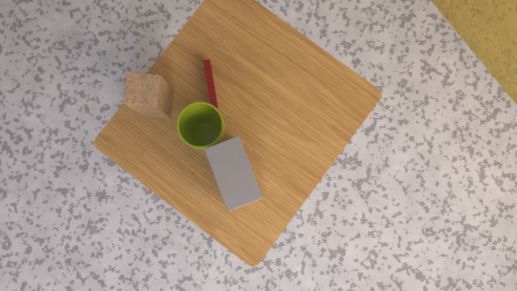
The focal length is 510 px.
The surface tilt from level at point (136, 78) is 0°.
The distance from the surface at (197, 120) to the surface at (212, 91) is 0.07 m.
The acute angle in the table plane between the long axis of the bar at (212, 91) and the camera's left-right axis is 80°.
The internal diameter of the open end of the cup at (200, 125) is 0.08 m.
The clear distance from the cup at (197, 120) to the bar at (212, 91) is 0.02 m.
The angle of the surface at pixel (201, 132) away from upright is 89°.
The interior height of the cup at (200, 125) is 0.12 m.
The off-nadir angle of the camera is 6°.
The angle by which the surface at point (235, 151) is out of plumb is 90°.
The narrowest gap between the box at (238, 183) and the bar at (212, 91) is 0.09 m.
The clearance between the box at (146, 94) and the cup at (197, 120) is 0.04 m.
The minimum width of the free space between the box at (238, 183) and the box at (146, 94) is 0.12 m.
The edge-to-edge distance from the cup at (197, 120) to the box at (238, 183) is 0.01 m.
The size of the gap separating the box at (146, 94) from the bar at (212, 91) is 0.07 m.
